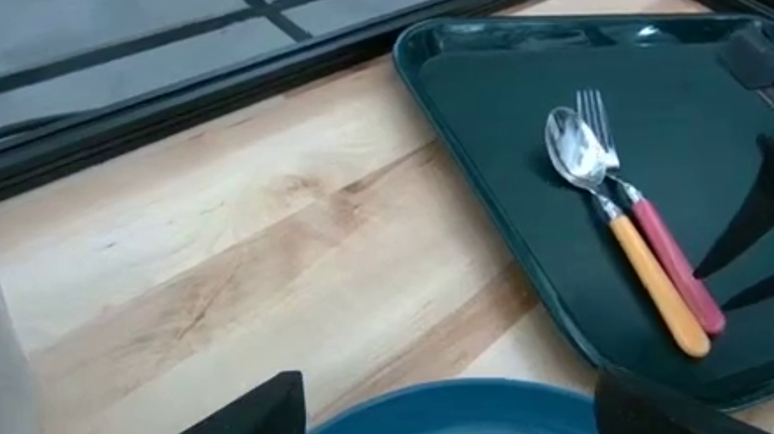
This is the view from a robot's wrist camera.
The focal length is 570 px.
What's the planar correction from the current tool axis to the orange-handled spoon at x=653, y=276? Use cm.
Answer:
Right: 14.2 cm, then down: 4.9 cm
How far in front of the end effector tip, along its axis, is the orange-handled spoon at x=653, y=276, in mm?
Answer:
227 mm
